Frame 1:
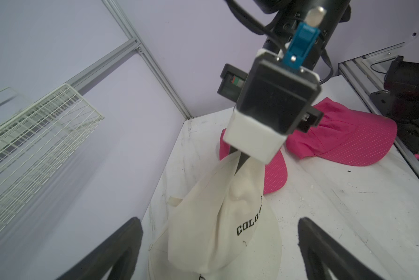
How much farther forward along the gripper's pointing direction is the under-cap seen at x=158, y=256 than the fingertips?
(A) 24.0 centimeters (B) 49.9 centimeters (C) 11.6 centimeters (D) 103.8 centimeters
(C) 11.6 centimeters
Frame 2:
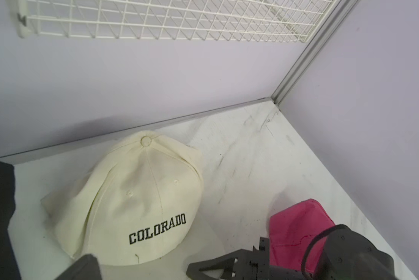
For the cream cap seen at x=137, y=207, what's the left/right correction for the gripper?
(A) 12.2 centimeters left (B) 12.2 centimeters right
(A) 12.2 centimeters left
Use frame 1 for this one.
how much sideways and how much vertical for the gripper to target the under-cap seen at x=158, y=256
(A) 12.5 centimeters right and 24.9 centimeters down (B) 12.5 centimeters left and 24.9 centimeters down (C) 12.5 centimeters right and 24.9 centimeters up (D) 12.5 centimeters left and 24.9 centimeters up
(B) 12.5 centimeters left and 24.9 centimeters down
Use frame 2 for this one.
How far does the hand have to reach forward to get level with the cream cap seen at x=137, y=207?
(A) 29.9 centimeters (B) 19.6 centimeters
(B) 19.6 centimeters
